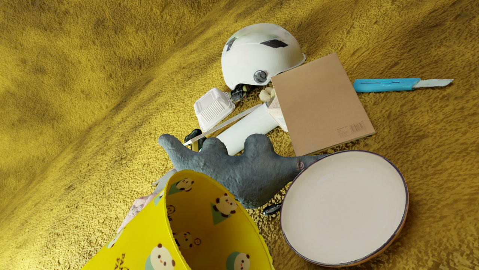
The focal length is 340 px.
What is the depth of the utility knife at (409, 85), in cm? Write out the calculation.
Edges: (353, 86), (452, 81)
Real size parallel to the image plane ≈ 19.5 cm
Size in the image = √((452 - 353)² + (86 - 81)²) = 99 px
Depth = focal length · real size / size in the image = 340 · 19.5 / 99 = 67.0 cm
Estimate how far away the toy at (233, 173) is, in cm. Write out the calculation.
Edges: (166, 153), (326, 154)
Real size parallel to the image plane ≈ 29.7 cm
Size in the image = √((326 - 166)² + (154 - 153)²) = 160 px
Depth = focal length · real size / size in the image = 340 · 29.7 / 160 = 63.1 cm
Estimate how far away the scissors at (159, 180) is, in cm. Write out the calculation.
Edges: (191, 147), (155, 185)
Real size parallel to the image plane ≈ 15.7 cm
Size in the image = √((191 - 155)² + (185 - 147)²) = 52 px
Depth = focal length · real size / size in the image = 340 · 15.7 / 52 = 102.7 cm
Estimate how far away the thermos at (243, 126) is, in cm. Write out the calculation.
Edges: (225, 145), (270, 115)
Real size parallel to the image plane ≈ 13.8 cm
Size in the image = √((270 - 225)² + (145 - 115)²) = 54 px
Depth = focal length · real size / size in the image = 340 · 13.8 / 54 = 86.9 cm
